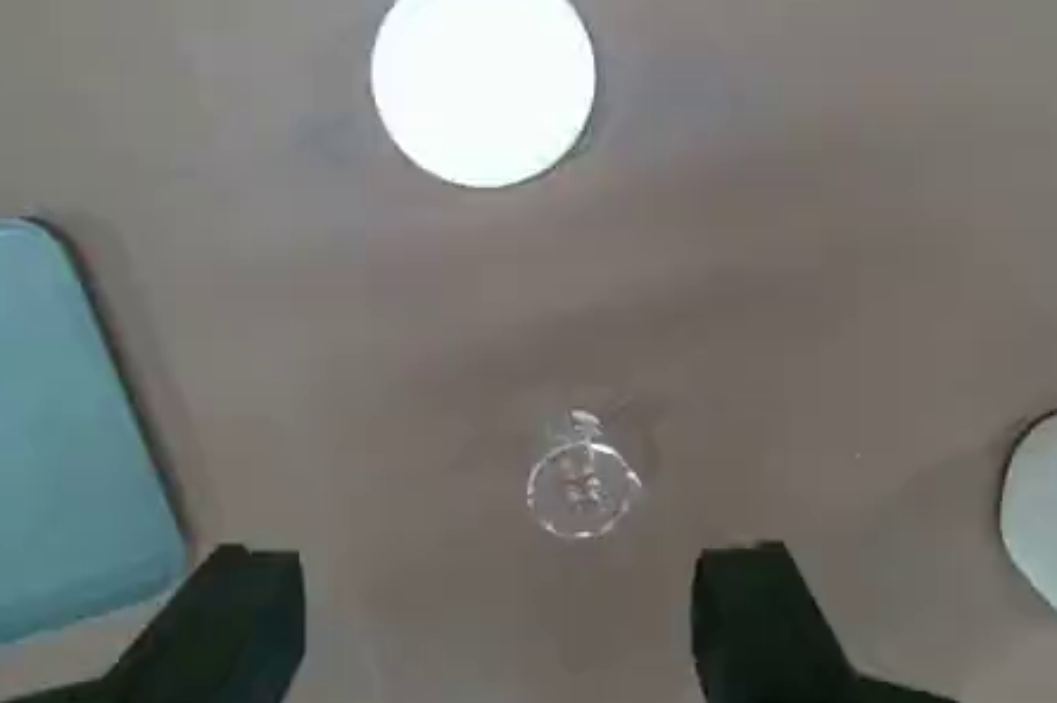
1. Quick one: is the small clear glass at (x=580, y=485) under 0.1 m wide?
yes
